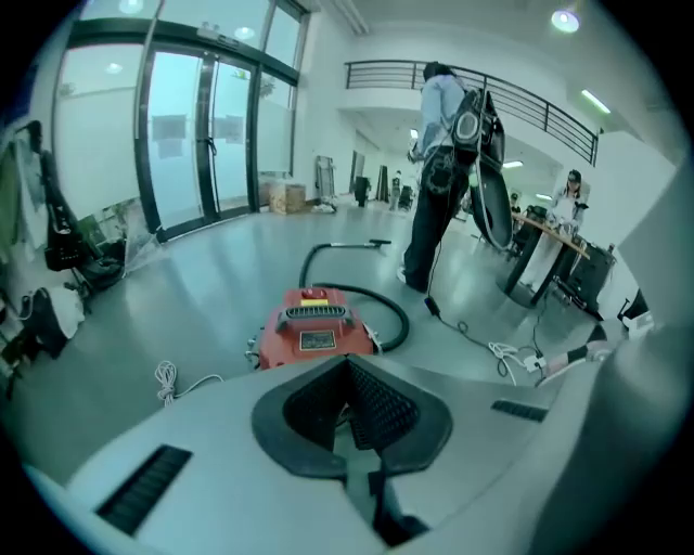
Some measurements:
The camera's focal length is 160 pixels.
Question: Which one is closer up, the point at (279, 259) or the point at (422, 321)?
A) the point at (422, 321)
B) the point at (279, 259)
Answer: A) the point at (422, 321)

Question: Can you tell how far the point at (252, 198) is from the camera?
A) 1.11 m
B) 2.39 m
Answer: B) 2.39 m

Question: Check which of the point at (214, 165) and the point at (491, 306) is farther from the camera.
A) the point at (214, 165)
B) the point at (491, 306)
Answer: A) the point at (214, 165)

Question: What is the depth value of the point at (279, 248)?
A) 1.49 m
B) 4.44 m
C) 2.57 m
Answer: A) 1.49 m

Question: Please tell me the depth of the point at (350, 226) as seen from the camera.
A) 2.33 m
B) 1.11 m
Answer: A) 2.33 m

